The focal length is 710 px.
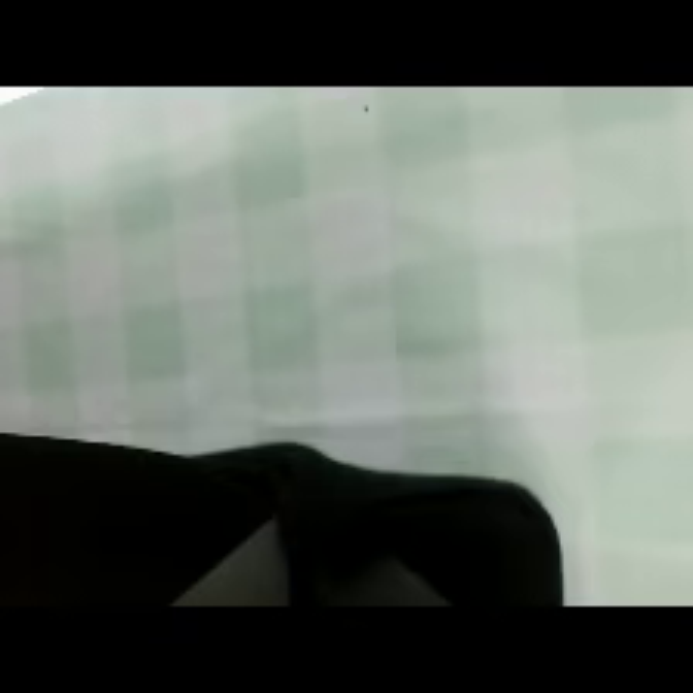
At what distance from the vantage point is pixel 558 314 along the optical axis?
29.7 centimetres

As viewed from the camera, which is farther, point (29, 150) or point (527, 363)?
point (29, 150)

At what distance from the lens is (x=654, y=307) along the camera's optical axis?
281 mm

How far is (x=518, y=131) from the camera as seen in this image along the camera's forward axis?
0.999 ft

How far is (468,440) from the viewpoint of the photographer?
31.3 centimetres

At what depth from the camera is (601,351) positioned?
289 millimetres

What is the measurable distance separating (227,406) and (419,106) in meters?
0.172

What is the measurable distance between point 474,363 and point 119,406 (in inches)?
7.95

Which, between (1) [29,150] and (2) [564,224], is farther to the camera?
(1) [29,150]

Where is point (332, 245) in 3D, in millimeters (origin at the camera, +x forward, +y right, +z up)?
(343, 15, 67)

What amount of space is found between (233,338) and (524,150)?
0.165 meters

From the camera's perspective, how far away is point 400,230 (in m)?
0.328

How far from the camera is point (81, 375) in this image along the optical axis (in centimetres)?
41.5

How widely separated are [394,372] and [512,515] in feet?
0.265

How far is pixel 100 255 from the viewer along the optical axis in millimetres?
408

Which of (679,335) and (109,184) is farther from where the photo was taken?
(109,184)

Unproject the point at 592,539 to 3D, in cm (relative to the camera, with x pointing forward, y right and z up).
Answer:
(29.1, 11.9, -6.4)

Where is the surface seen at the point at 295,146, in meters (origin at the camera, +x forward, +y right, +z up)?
(0.350, -0.003, 0.118)

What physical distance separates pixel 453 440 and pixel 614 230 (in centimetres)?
10.9

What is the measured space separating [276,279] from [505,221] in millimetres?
114

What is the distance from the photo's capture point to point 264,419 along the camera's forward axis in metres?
0.359
